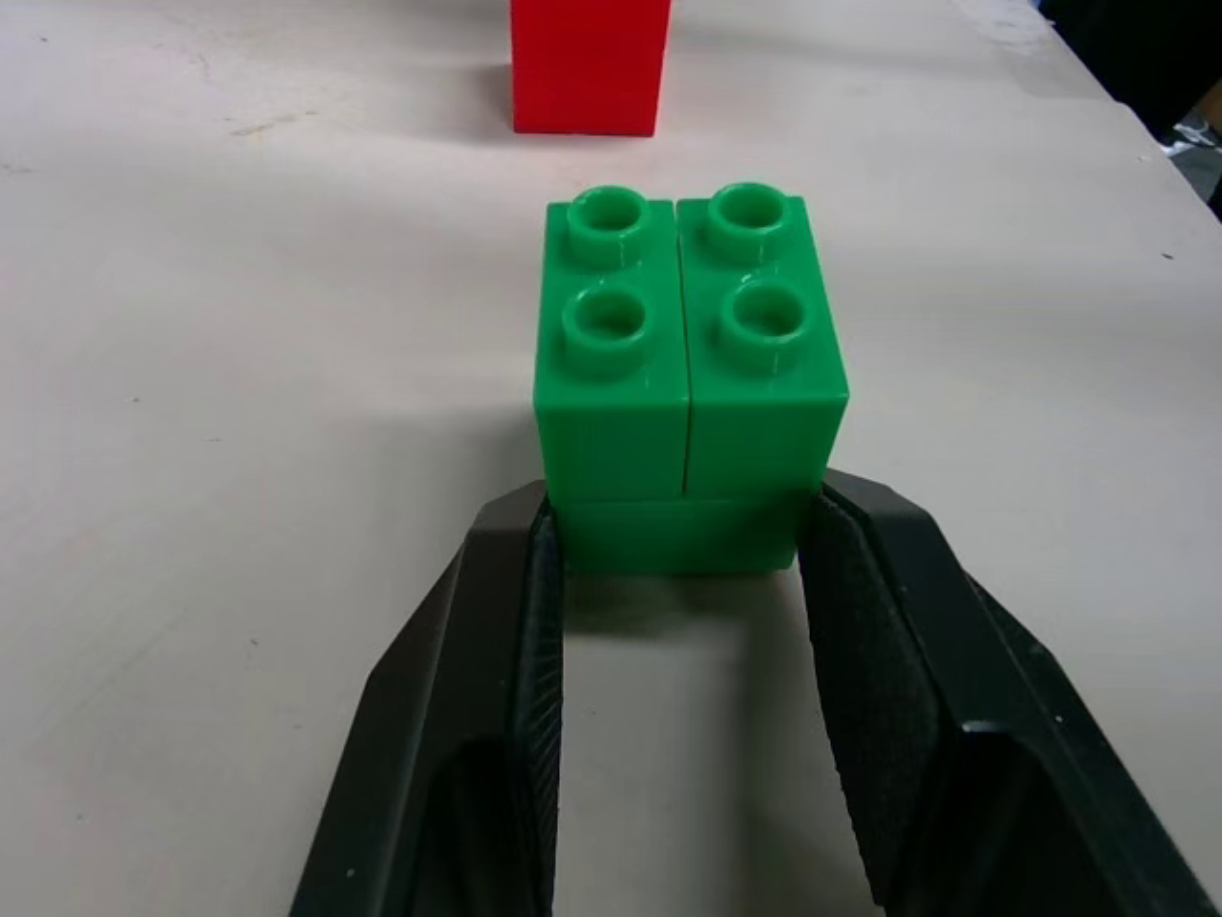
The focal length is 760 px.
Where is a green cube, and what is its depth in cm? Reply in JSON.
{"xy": [613, 400], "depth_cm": 7.8}
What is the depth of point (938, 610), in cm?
6.7
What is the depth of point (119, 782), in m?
0.083
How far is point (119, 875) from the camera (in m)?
0.078
